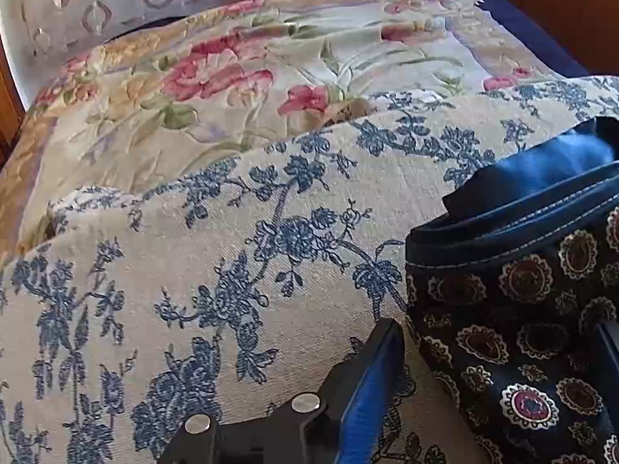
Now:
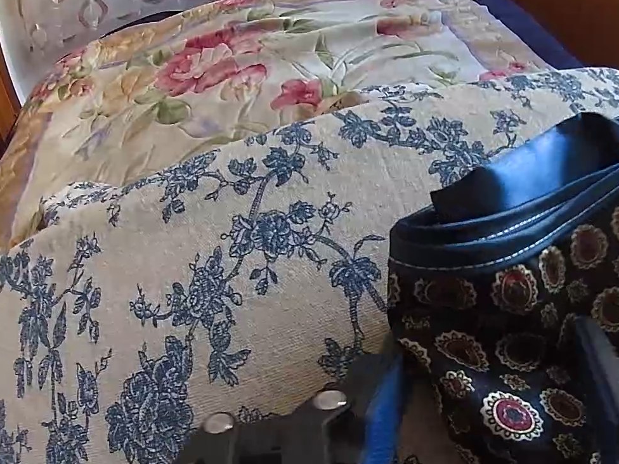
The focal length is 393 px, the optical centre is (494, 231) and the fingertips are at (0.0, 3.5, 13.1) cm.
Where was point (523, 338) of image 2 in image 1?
[538, 327]
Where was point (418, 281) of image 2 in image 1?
[430, 280]
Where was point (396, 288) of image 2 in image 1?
[413, 288]
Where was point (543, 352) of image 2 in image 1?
[565, 338]
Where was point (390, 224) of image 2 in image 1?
[408, 229]
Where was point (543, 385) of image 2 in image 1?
[560, 375]
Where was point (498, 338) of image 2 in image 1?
[518, 328]
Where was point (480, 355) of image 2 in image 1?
[501, 347]
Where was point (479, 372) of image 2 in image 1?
[498, 365]
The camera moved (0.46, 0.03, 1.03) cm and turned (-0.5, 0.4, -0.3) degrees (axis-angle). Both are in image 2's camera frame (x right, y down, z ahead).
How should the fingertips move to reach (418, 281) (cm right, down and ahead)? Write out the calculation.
In image 1: (430, 280)
Lens distortion: small
Corrected for the turn = (430, 280) rotated by (0.5, -0.4, 0.3) degrees = (427, 276)
Shift in x = 427 - 418 = 9 px, too small to triangulate
Depth: about 11.5 cm
Right of the camera = (x - centre x) * depth / focal length = (418 - 494) * 11.5 / 393 = -2.2 cm
Down from the camera = (y - centre y) * depth / focal length = (281 - 231) * 11.5 / 393 = 1.5 cm
Offset = (right, down, depth) - fingertips = (-2.2, 1.5, 11.5) - (0.0, 3.5, 13.1) = (-2.2, -2.0, -1.6) cm
Would closing now pinch that exact spot? no
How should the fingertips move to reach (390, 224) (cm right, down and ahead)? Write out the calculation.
In image 1: (408, 229)
Lens distortion: too large to triangulate
Depth: about 15.6 cm
Right of the camera = (x - centre x) * depth / focal length = (390 - 494) * 15.6 / 393 = -4.1 cm
Down from the camera = (y - centre y) * depth / focal length = (224 - 231) * 15.6 / 393 = -0.3 cm
Offset = (right, down, depth) - fingertips = (-4.1, -0.3, 15.6) - (0.0, 3.5, 13.1) = (-4.1, -3.8, 2.5) cm
Would closing now pinch that exact spot? no
